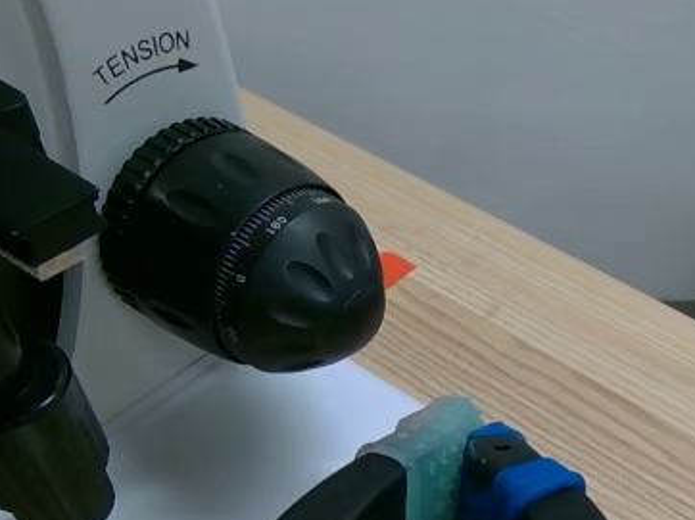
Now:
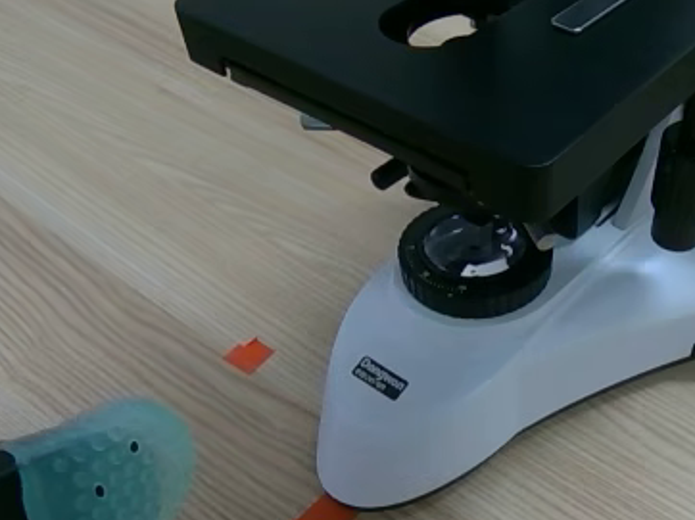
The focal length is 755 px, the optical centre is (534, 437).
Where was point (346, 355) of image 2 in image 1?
out of view
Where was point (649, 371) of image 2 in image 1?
out of view
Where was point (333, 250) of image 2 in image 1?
out of view
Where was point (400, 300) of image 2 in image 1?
out of view
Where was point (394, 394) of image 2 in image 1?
out of view
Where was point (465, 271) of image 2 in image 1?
out of view
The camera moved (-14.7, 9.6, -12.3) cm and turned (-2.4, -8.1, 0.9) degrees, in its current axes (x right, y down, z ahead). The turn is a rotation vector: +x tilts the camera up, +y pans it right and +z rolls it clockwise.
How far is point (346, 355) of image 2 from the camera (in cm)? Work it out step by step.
Same point in image 1: out of view, so can't triangulate
Depth by eye ≈ 31.5 cm
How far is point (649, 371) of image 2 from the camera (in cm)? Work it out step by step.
Same point in image 1: out of view, so can't triangulate
Depth by eye ≈ 38.6 cm
